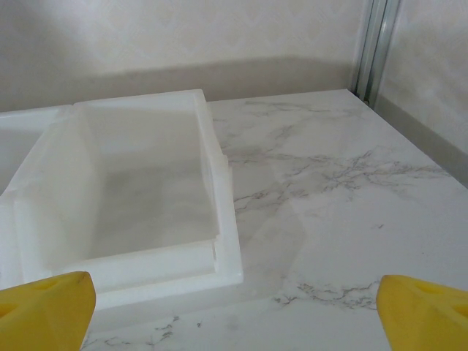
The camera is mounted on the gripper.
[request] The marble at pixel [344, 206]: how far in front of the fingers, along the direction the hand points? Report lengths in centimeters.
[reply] 15.2
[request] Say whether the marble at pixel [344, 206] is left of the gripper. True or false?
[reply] False.
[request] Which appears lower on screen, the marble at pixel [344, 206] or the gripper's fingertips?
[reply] The gripper's fingertips.
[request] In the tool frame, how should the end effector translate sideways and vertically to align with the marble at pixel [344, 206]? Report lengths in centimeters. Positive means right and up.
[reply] 9.5, -5.8
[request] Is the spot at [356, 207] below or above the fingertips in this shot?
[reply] Above.
